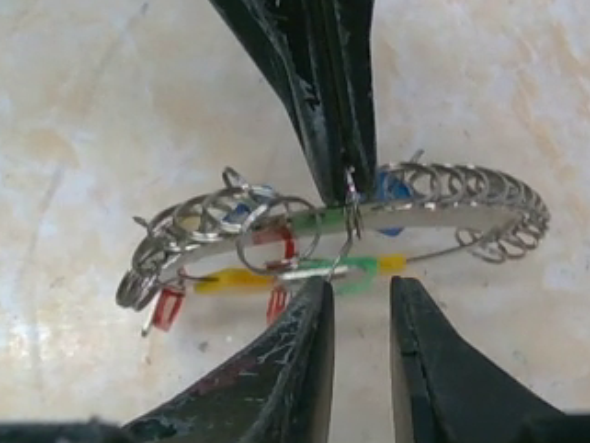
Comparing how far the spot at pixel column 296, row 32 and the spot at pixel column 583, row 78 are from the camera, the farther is the spot at pixel column 583, row 78.
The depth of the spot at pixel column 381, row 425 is thirty centimetres.
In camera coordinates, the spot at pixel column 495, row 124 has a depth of thirty-three centimetres.
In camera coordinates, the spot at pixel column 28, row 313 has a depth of twenty-nine centimetres.
